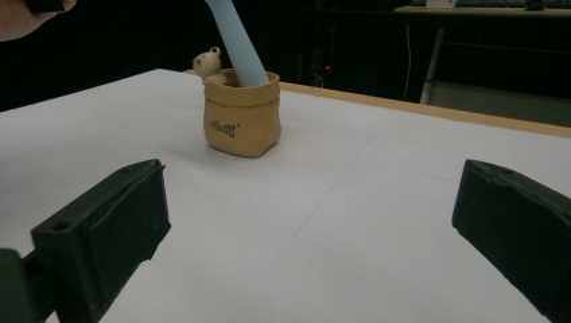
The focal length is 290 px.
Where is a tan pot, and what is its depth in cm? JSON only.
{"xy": [243, 127], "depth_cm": 29.0}
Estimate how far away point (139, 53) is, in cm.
113.0
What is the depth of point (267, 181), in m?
0.274
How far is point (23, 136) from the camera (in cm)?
37.0
